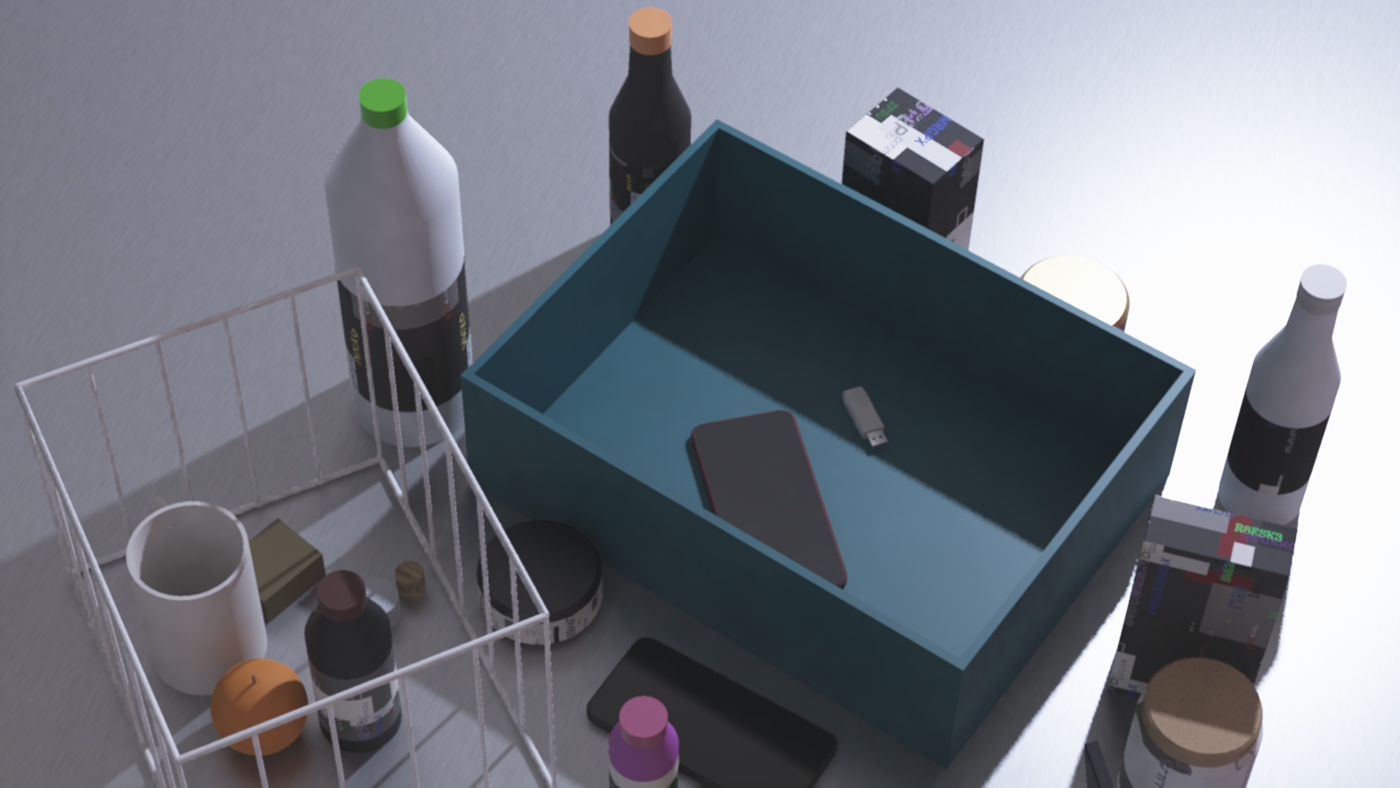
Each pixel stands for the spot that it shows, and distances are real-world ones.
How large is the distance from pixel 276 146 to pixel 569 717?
575 millimetres

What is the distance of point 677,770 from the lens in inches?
67.94

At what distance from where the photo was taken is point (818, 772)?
1.770 meters

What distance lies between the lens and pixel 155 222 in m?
2.072

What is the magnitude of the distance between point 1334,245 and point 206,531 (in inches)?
34.88

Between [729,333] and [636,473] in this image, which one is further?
[729,333]

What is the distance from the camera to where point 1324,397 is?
1801mm

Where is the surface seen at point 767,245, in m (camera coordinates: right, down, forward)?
(0.051, -0.112, 2.037)

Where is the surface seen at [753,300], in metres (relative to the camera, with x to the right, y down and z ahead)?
(0.040, -0.070, 2.029)

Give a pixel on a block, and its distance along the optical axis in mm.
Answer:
(283, 567), 1842 mm

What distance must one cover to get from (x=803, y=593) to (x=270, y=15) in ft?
2.519

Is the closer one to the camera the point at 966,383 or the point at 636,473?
the point at 636,473

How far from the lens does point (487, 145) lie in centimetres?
212.9

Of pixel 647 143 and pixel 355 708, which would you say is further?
pixel 647 143

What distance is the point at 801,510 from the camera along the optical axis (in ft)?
6.227

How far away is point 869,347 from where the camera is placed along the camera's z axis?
2.002 meters

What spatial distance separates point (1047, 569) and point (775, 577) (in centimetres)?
17.6

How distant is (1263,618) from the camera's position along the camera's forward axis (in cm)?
171.1
